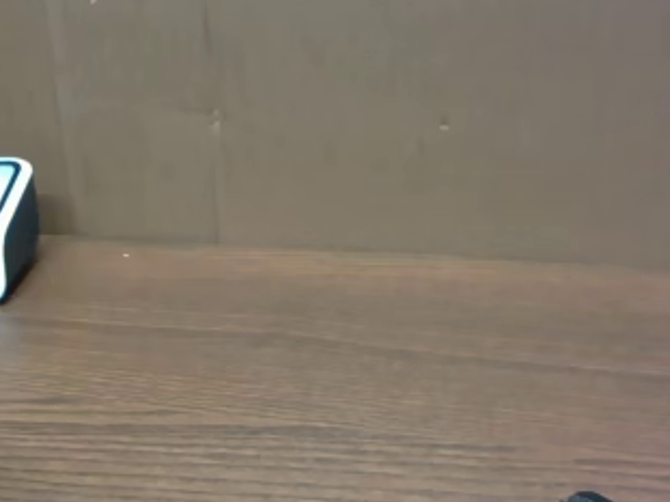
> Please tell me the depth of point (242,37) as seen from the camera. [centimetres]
Somewhere near 57.3 centimetres.
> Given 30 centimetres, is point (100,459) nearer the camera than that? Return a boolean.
false
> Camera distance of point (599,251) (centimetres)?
It's roughly 61.2 centimetres from the lens.
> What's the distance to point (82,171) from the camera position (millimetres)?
Approximately 637 millimetres.
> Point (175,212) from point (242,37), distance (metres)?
Close to 0.171 metres.
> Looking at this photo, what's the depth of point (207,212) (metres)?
Somewhere near 0.638 metres.
